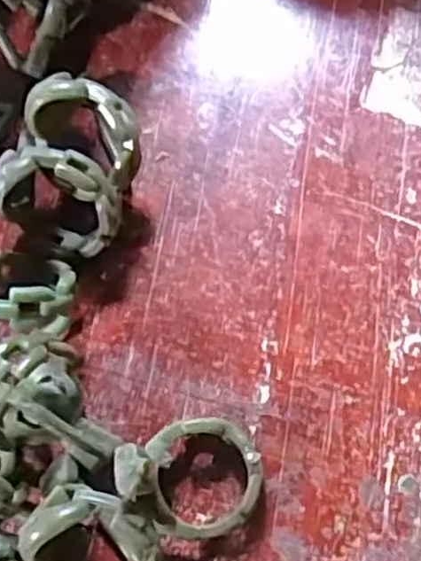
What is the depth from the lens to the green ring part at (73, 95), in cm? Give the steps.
Edges: (28, 94), (141, 160)
Real size across the view ≈ 2.9 cm
Size in the image = √((141 - 28)² + (160 - 94)²) = 131 px
Focal length ≈ 700 px
Depth = focal length × real size / size in the image = 700 × 2.9 / 131 = 15.5 cm
